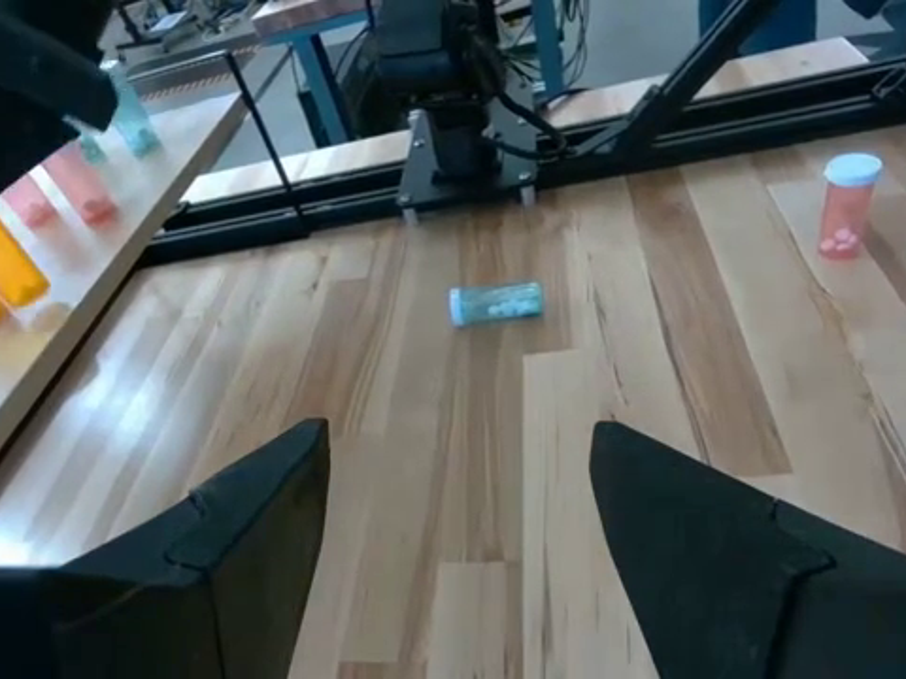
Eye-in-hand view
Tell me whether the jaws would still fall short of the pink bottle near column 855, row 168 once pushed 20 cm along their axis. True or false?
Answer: True.
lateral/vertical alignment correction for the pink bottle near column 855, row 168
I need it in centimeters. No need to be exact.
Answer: 25 cm right and 3 cm up, roughly.
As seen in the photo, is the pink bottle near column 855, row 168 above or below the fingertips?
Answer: In the photo, the pink bottle near column 855, row 168 is above the fingertips.
